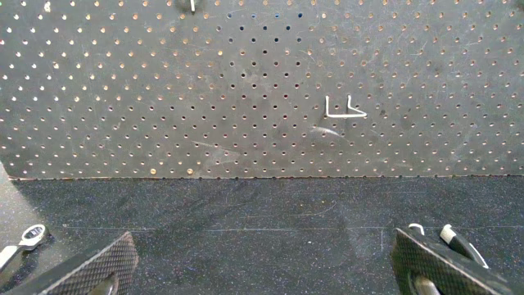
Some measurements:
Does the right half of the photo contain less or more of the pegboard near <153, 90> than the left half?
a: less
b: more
a
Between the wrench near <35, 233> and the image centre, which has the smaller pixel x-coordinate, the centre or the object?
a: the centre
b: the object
b
